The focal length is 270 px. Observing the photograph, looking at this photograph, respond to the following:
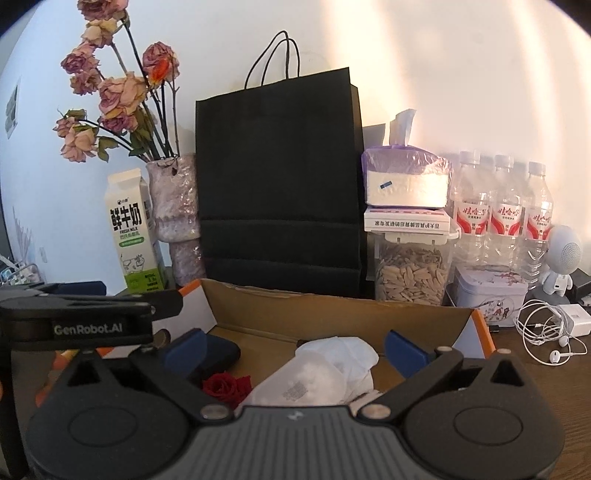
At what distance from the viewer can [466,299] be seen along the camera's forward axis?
0.307m

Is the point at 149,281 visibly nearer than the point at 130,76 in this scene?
No

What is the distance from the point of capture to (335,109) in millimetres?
290

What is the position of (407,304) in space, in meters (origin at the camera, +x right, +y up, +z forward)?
(0.110, -0.038, 0.255)

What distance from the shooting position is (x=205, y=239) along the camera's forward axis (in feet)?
1.437

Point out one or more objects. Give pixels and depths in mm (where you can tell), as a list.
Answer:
- dark navy rounded case (221, 354): 268 mm
- dark wooden bench (554, 380)
- pale tin (487, 295): 291 mm

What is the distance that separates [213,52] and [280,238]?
415 mm

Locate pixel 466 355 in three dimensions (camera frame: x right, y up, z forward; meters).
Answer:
(0.158, -0.083, 0.210)

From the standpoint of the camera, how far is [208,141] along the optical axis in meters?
0.375

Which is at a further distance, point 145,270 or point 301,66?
point 145,270

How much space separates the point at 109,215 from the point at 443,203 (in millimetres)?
516

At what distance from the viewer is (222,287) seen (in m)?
0.332

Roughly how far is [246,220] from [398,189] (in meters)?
0.221

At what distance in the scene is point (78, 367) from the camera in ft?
0.202

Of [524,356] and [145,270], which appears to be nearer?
[524,356]

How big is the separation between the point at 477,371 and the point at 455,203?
358 millimetres

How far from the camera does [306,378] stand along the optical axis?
0.158 m

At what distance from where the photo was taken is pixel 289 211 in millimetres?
368
